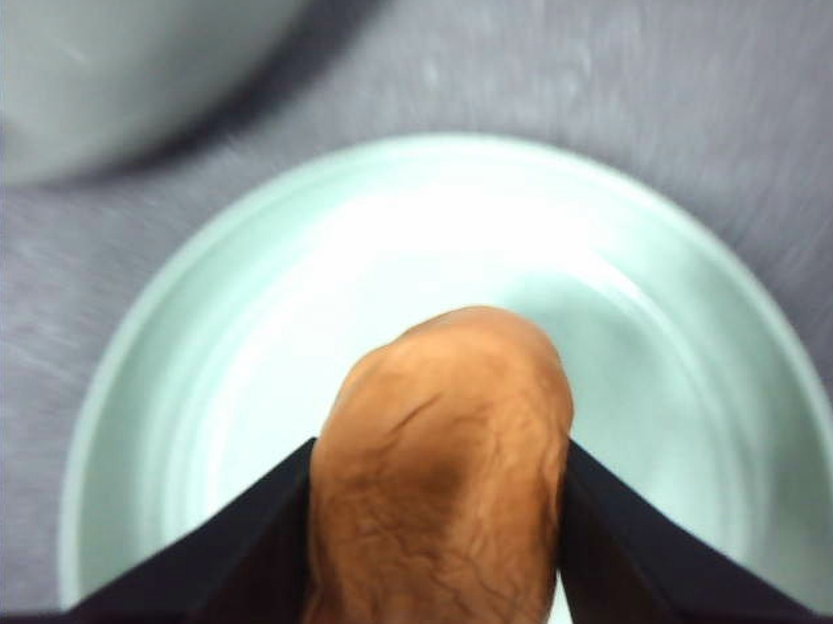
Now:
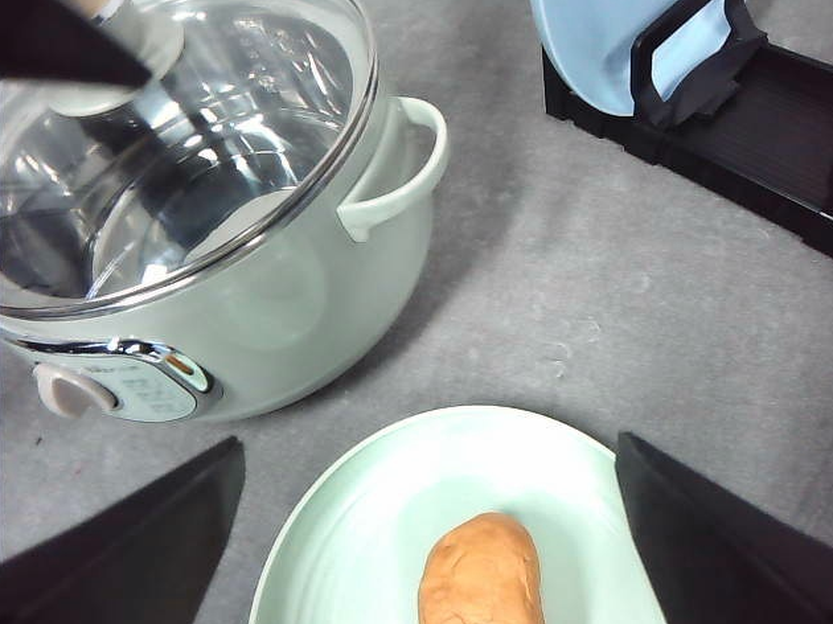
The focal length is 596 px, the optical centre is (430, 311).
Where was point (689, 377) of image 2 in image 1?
[785, 87]
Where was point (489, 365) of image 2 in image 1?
[457, 85]
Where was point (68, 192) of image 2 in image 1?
out of view
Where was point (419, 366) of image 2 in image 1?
[345, 93]
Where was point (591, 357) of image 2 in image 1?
[624, 63]
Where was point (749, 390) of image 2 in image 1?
out of view
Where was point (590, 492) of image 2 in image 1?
[617, 270]
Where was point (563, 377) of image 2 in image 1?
[578, 97]
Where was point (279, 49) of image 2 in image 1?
out of view
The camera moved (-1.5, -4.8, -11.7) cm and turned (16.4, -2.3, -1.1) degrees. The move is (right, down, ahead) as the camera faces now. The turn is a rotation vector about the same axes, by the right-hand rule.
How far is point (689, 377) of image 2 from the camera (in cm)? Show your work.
In image 1: (785, 87)
Lens distortion: small
With the camera's turn undone = (785, 87) rotated by (-16.4, 2.3, 1.1) degrees = (798, 271)
Shift in x = 798 − 689 = 109 px
Pixels from centre = 798 − 430 = 368 px
Depth = (focal length × move right − pixels from centre × move ahead) / shift = (596 × (-1.5) − 368 × (-11.7)) / 109 = (-894 − (-4305.6)) / 109 = 3411.6 / 109 = 31.3 cm
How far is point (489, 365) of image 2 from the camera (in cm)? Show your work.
In image 1: (457, 85)
Lens distortion: small
With the camera's turn undone = (457, 85) rotated by (-16.4, 2.3, 1.1) degrees = (481, 266)
Shift in y = 266 − 365 = -99 px
Pixels from centre = 266 − 311 = -45 px
Depth = (focal length × move down − pixels from centre × move ahead) / shift = (596 × (-4.8) − (-45) × (-11.7)) / (-99) = (-2860.8 − 526.5) / (-99) = -3387.3 / (-99) = 34.2 cm
